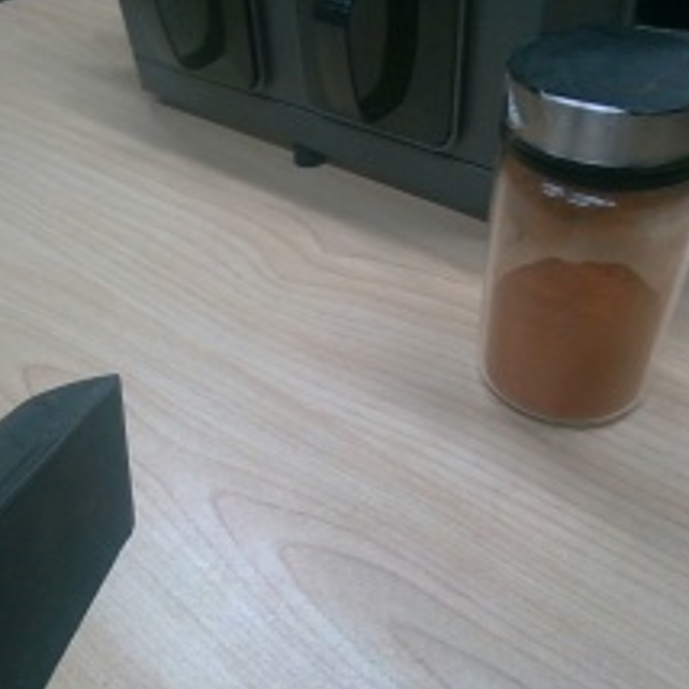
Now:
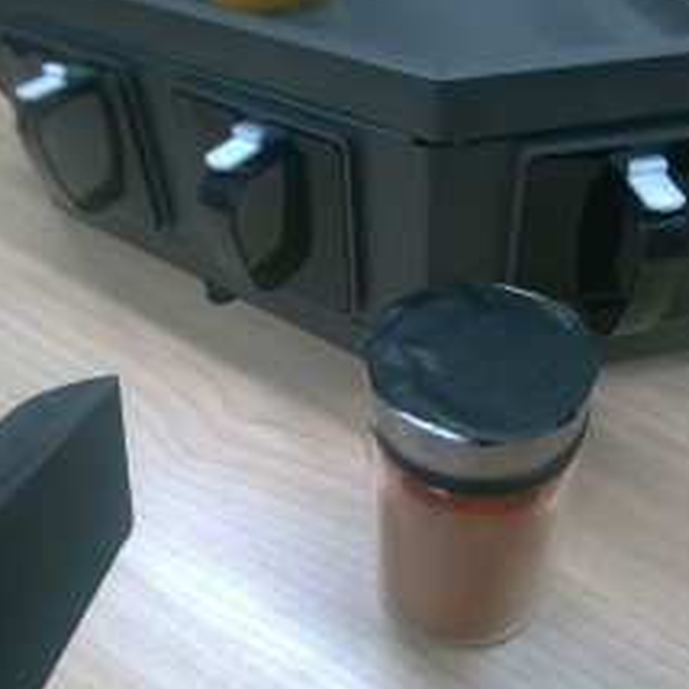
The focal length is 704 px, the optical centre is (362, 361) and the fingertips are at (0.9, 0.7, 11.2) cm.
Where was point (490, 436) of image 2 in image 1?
[639, 108]
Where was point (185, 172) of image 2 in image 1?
[287, 15]
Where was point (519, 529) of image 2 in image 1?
[647, 255]
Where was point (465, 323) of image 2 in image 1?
[601, 45]
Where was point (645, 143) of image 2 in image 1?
out of view
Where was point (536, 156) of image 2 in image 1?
out of view
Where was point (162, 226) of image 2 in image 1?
[258, 85]
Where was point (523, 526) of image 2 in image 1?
[650, 252]
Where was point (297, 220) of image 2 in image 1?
[399, 52]
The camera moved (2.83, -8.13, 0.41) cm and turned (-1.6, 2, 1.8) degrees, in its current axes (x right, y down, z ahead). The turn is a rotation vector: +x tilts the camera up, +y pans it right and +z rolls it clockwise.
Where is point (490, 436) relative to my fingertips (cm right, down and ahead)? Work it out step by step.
Match in image 1: (639, 108)
Lens distortion: small
Without the rotation = (639, 108) rotated by (1.6, -2, -1.8) degrees = (605, 81)
Shift in y = 81 − 436 = -355 px
Pixels from centre = 81 − 361 = -280 px
Depth = (focal length × move down − pixels from centre × move ahead) ÷ shift = (704 × (-8.13) − (-280) × 0.41) ÷ (-355) = (-5723.52 − (-114.8)) ÷ (-355) = -5608.72 ÷ (-355) = 15.8 cm
Right of the camera = (x − centre x) × depth ÷ focal length = (490 − 362) × 15.8 ÷ 704 = 2.9 cm
Down from the camera = (y − centre y) × depth ÷ focal length = (436 − 361) × 15.8 ÷ 704 = 1.7 cm
From the fingertips = (right, down, depth) − fingertips = (2.9, 1.7, 15.8) − (0.9, 0.7, 11.2) = (2.0, 1.0, 4.6) cm
Would the fingertips close on that exact spot? no
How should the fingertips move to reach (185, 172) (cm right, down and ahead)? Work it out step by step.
Match in image 1: (287, 15)
Lens distortion: small
Without the rotation = (287, 15) rotated by (1.6, -2, -1.8) degrees = (249, -8)
Shift in y = -8 − 172 = -180 px
Pixels from centre = -8 − 361 = -369 px
Depth = (focal length × move down − pixels from centre × move ahead) ÷ shift = (704 × (-8.13) − (-369) × 0.41) ÷ (-180) = (-5723.52 − (-151.29)) ÷ (-180) = -5572.23 ÷ (-180) = 31.0 cm
Right of the camera = (x − centre x) × depth ÷ focal length = (185 − 362) × 31.0 ÷ 704 = -7.8 cm
Down from the camera = (y − centre y) × depth ÷ focal length = (172 − 361) × 31.0 ÷ 704 = -8.3 cm
From the fingertips = (right, down, depth) − fingertips = (-7.8, -8.3, 31.0) − (0.9, 0.7, 11.2) = (-8.7, -9.0, 19.8) cm
Would the fingertips close on that exact spot? no
